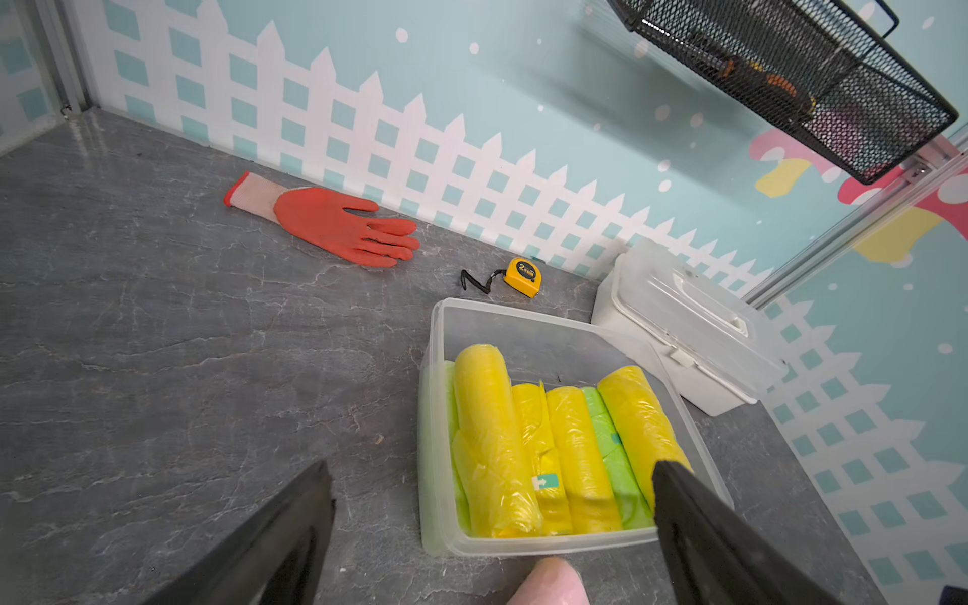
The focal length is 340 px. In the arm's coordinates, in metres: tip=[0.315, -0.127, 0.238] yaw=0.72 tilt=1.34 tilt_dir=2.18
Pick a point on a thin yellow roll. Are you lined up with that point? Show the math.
Thin yellow roll: at (489, 448)
Where the gripper would land, going straight down: below the picture
Error right in the picture ≈ 0.060 m
Error up in the picture ≈ 0.078 m
Picture right, in the arm's axes = (cos(yaw), sin(yaw)) = (cos(0.72), sin(0.72)) = (0.752, 0.659)
Picture up, in the arm's axes = (-sin(yaw), cos(yaw)) = (-0.659, 0.752)
Move = error right · picture right + error up · picture up = 0.060 · (0.752, 0.659) + 0.078 · (-0.659, 0.752) = (-0.006, 0.098) m
Target = tip + move = (0.315, -0.127) + (-0.006, 0.098) = (0.309, -0.029) m
Length of the move = √((-0.006)² + 0.098²) = 0.098 m
Lined up (within 0.02 m)? 0.098 ≥ 0.02, so no
